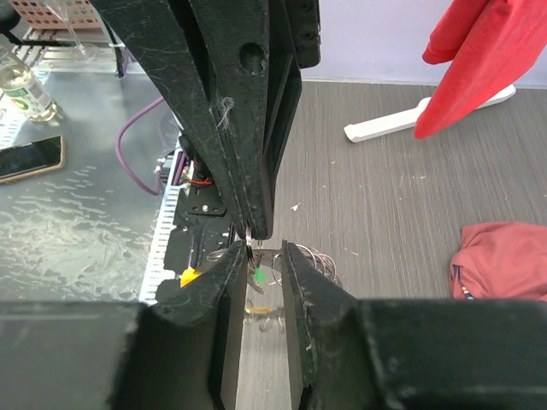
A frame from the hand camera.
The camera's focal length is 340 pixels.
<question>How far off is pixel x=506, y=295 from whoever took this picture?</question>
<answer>47.8 cm.</answer>
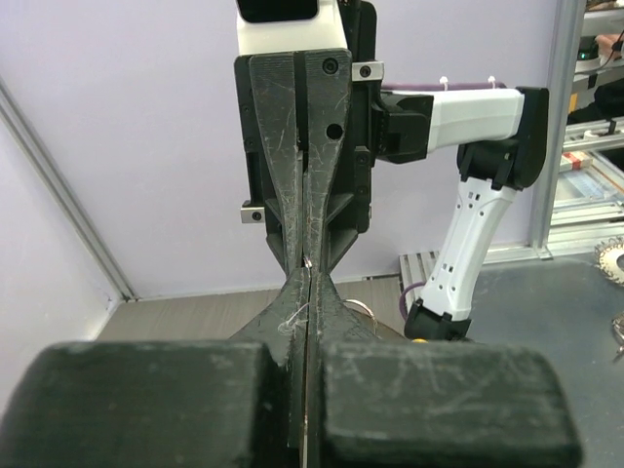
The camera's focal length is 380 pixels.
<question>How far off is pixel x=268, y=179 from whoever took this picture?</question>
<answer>21.1 cm.</answer>
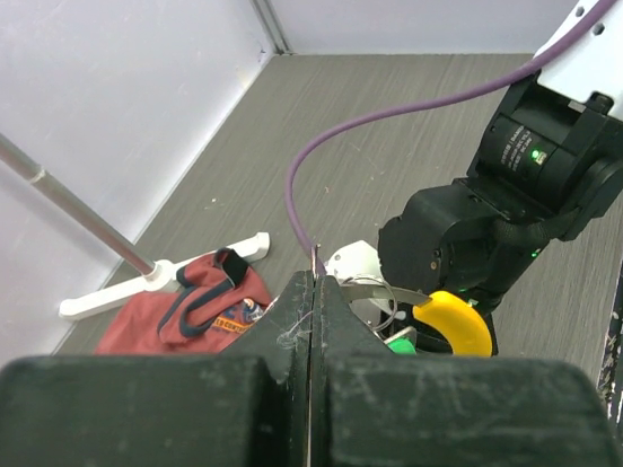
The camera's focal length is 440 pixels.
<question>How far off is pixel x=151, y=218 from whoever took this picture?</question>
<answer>80.1 cm.</answer>
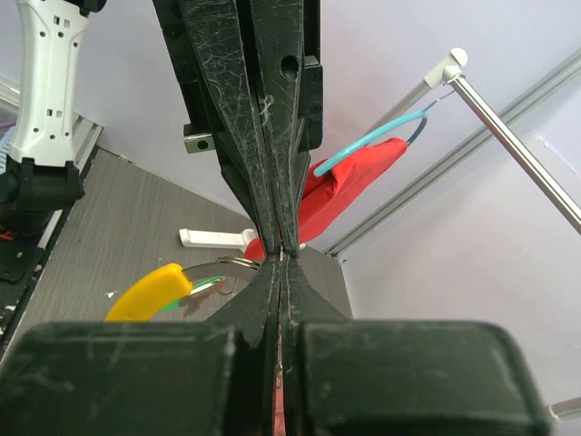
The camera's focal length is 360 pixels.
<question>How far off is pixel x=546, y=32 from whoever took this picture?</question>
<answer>70.1 cm.</answer>
